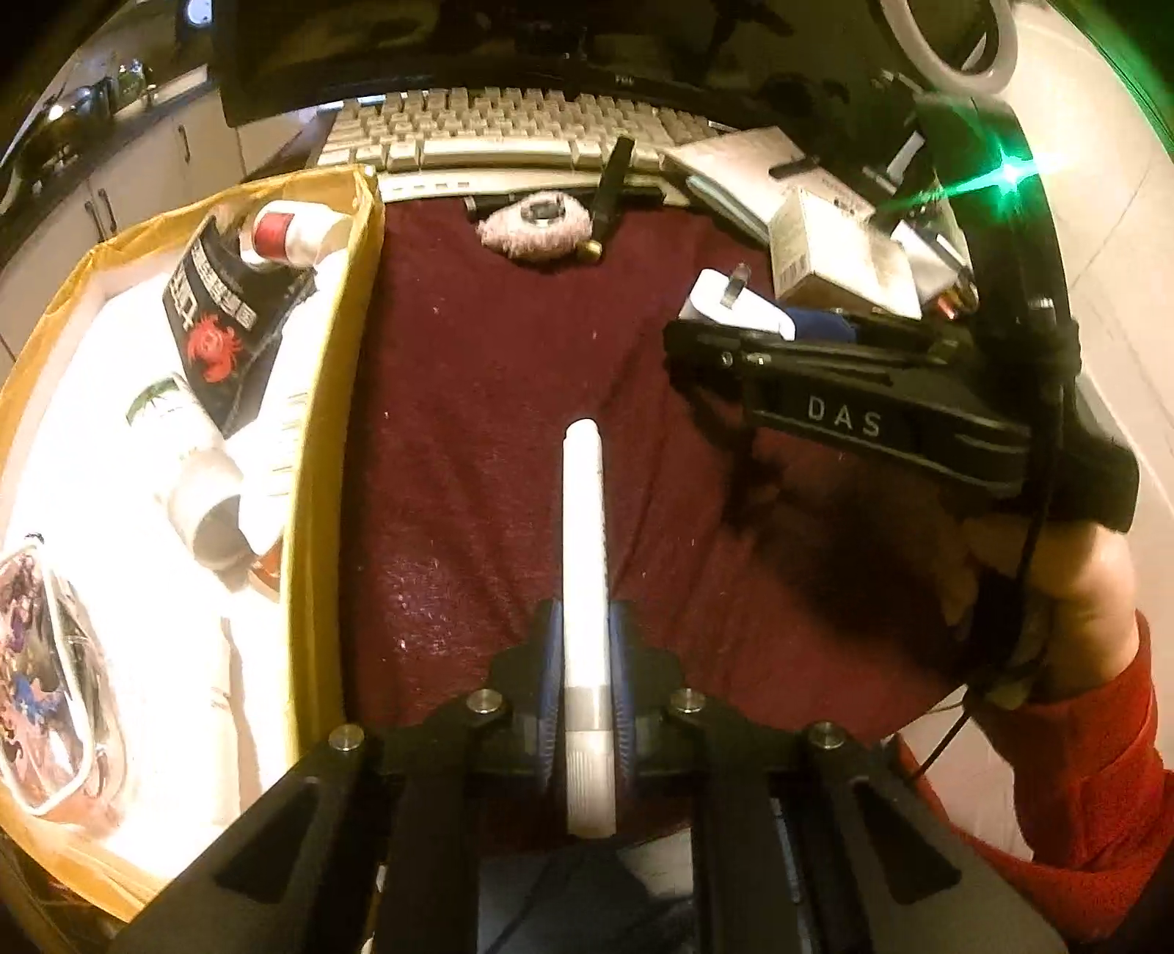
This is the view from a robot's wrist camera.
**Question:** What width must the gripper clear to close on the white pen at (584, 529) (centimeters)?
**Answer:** 1.1

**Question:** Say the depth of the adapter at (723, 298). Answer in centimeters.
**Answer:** 16.8

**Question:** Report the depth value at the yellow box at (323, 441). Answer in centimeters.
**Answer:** 10.9

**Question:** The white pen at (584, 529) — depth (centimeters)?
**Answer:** 12.7

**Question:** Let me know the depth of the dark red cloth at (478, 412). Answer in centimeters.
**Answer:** 16.0

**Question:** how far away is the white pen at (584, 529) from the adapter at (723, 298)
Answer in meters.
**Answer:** 0.115

